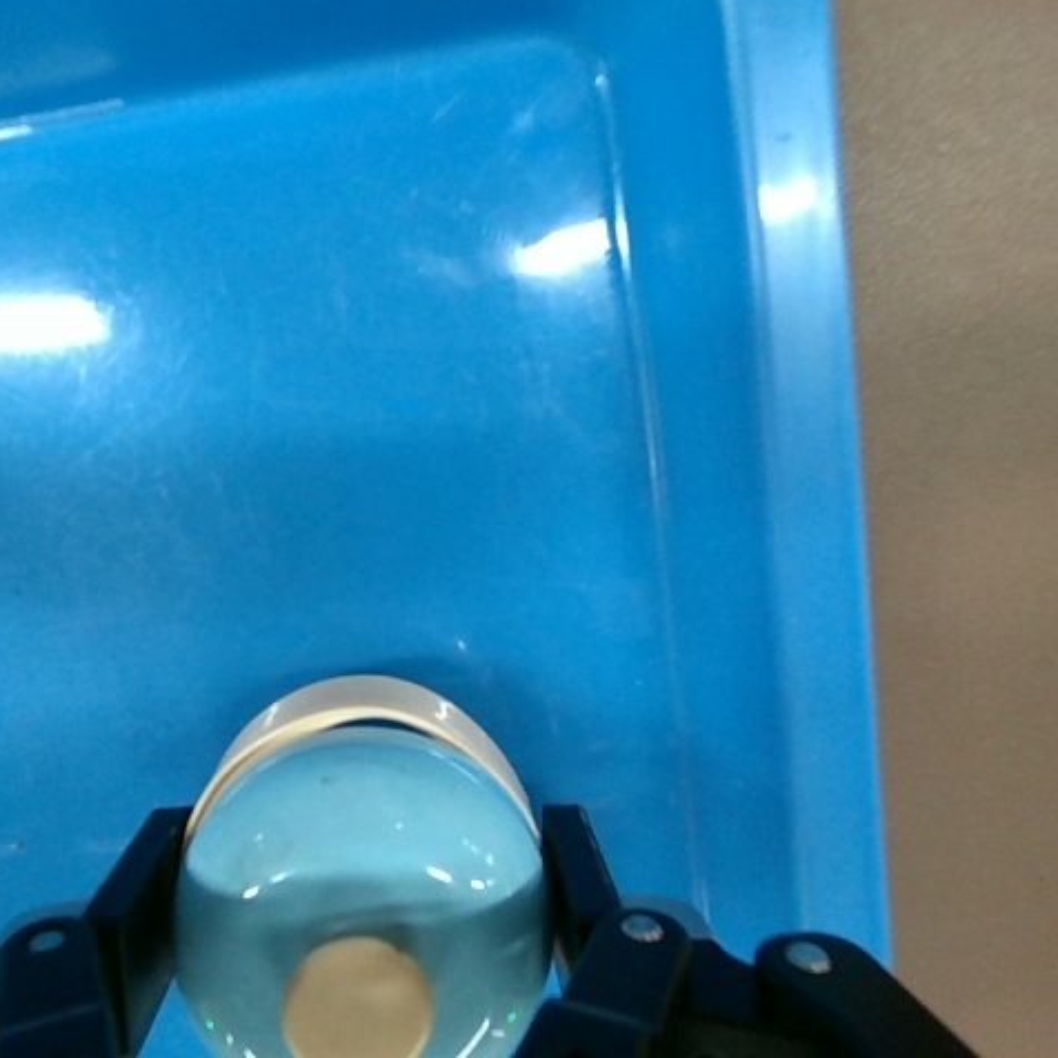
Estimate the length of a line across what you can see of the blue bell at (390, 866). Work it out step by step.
True span ≈ 5.3 cm
Endpoints: (181, 866), (543, 866)
Span in the image = 543 - 181 = 362 px
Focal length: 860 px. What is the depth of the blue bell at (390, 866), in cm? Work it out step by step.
Depth = focal length × true span / span in the image = 860 × 5.3 / 362 = 12.6 cm
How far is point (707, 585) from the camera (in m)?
0.144
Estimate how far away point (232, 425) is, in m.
0.154
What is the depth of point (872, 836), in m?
0.134
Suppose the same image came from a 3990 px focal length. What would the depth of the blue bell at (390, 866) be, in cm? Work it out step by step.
Depth = focal length × true span / span in the image = 3990 × 5.3 / 362 = 58.4 cm
